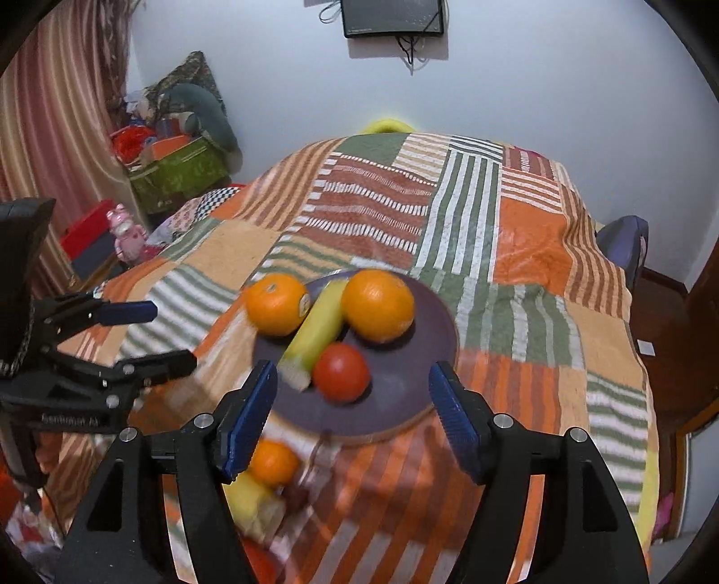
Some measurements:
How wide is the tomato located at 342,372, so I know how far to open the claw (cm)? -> 4.5 centimetres
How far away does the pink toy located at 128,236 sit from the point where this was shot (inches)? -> 27.8 inches
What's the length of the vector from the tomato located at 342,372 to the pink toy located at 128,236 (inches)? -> 37.1 inches
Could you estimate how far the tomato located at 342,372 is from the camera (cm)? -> 20.3 centimetres
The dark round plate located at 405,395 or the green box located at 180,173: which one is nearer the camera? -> the dark round plate
